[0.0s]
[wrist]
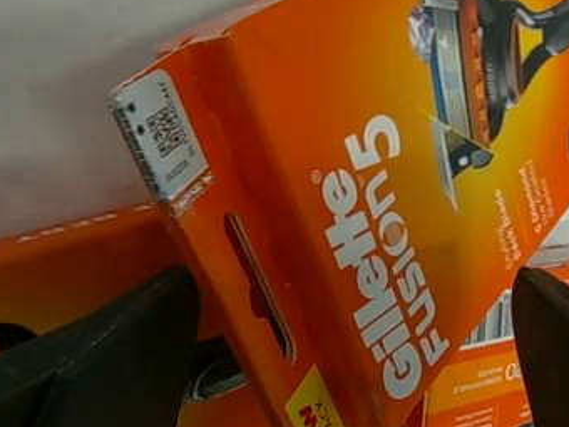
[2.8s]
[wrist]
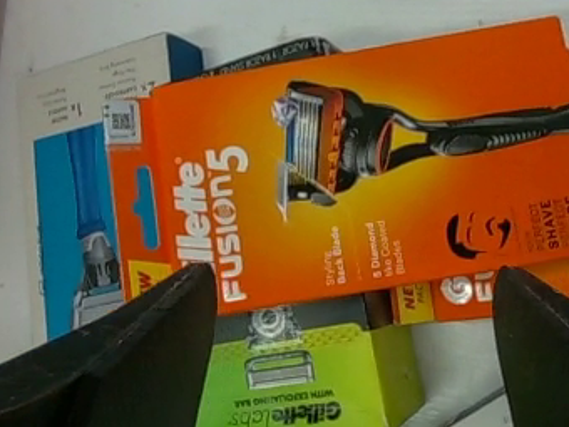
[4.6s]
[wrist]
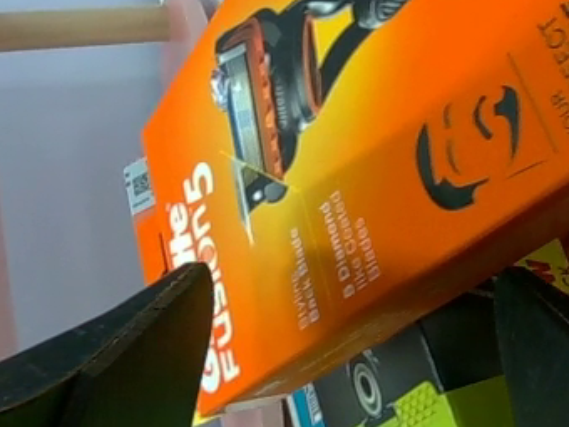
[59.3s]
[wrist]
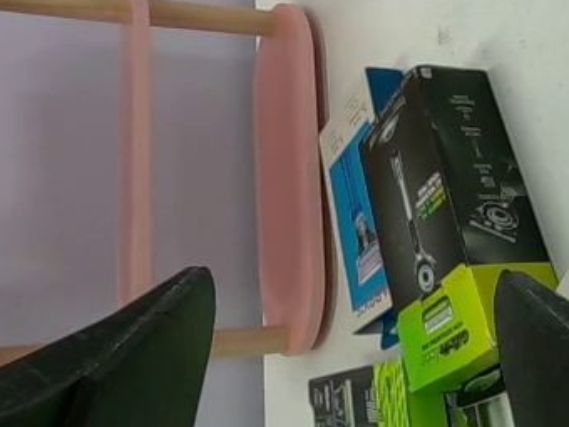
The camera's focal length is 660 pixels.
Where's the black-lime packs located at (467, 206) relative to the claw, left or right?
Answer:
Right.
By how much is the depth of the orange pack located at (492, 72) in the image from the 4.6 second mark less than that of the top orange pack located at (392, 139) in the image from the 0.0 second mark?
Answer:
4.2 centimeters.
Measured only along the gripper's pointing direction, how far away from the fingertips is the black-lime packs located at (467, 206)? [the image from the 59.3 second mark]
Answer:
14.8 centimeters.
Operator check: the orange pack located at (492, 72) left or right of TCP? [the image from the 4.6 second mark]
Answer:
Right.
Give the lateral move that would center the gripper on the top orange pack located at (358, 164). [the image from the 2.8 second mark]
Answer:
0.5 centimeters to the right.
